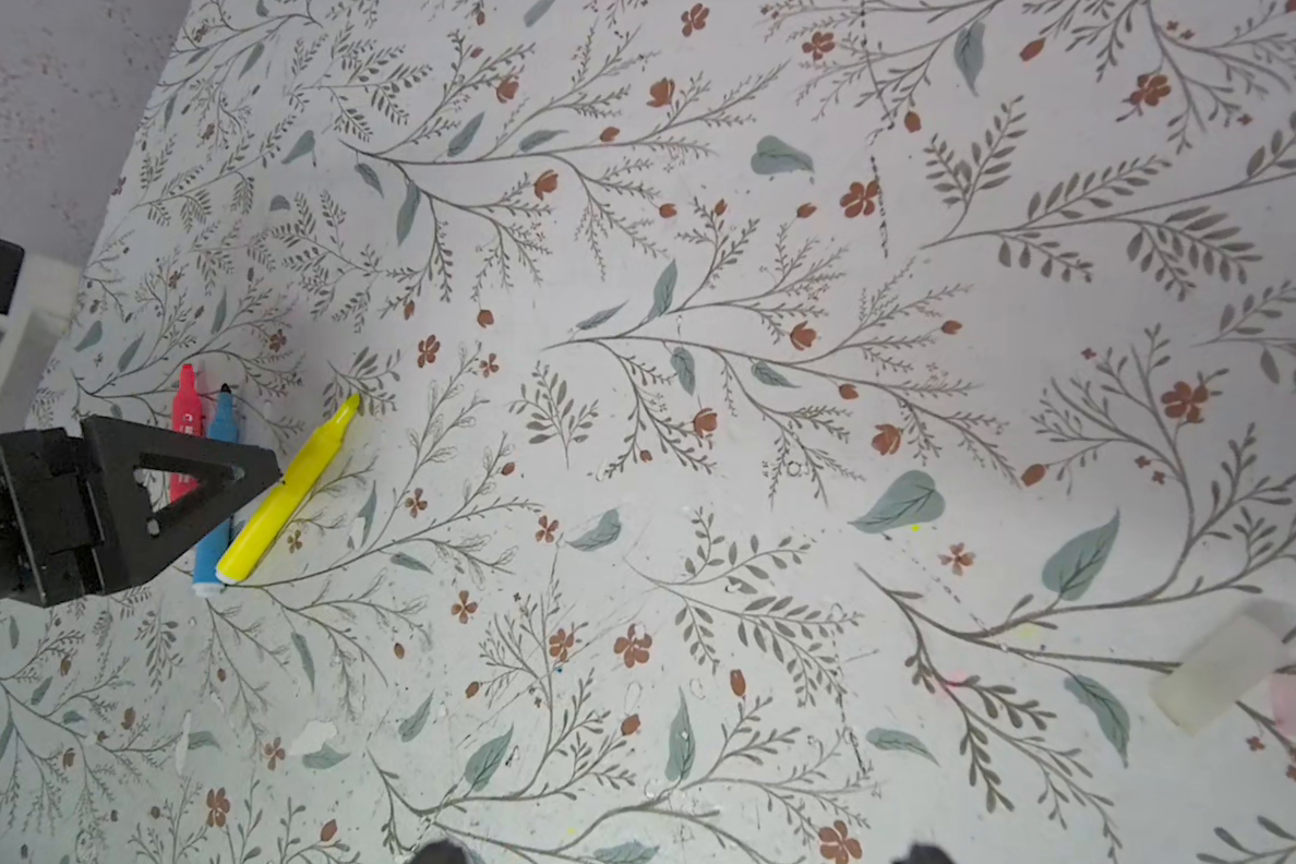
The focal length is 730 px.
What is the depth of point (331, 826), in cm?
34.9
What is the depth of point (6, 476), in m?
0.276
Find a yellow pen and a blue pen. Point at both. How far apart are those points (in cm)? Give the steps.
Yellow pen: pixel (330, 435), depth ≈ 40.1 cm
Blue pen: pixel (227, 417), depth ≈ 44.4 cm
Difference across the image ≈ 8.4 cm
Depth difference = 44.4 − 40.1 = 4.3 cm
Total distance = √(difference across the image² + depth difference²) = √(8.4² + 4.3²) = 9.4 cm
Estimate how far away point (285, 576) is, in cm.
40.1
